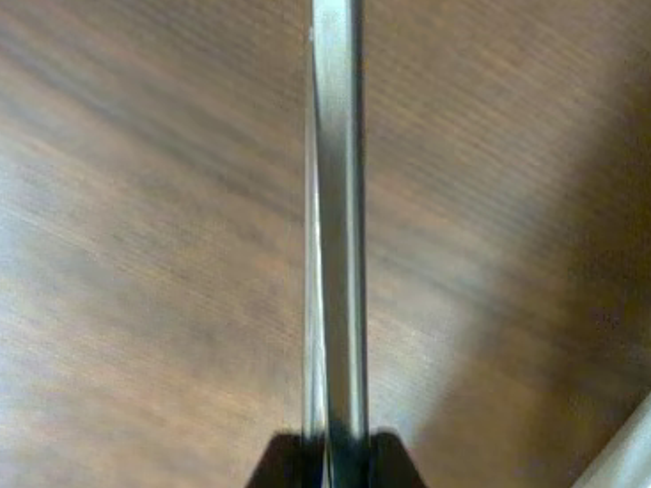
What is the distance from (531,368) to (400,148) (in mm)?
76

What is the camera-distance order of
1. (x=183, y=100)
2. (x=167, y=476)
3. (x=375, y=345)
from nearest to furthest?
(x=183, y=100) → (x=375, y=345) → (x=167, y=476)

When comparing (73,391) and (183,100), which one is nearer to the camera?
(183,100)

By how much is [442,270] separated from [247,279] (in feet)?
0.173

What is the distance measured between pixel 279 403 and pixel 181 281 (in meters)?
0.048

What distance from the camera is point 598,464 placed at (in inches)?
6.74

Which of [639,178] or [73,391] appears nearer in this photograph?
[639,178]

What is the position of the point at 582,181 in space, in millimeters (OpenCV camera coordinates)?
(65, -16, 143)

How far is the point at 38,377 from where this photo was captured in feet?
0.568

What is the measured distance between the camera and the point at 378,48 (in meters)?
0.134

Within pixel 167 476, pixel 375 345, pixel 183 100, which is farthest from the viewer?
pixel 167 476

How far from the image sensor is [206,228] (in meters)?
0.153

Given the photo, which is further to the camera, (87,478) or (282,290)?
(87,478)

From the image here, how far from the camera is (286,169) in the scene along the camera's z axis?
14.6 centimetres

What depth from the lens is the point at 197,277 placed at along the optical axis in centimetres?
15.8

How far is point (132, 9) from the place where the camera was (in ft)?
0.438

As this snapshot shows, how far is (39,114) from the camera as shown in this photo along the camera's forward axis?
143 mm

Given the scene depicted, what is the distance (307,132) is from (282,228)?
26 millimetres

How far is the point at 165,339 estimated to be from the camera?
16.6 cm

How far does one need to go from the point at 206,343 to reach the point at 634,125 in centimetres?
12.6

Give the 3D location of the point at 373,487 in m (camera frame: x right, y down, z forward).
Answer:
(0.006, 0.032, 0.074)

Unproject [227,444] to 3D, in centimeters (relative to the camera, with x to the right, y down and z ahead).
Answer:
(-3.1, 6.3, 18.0)

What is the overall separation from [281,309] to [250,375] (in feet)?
0.080
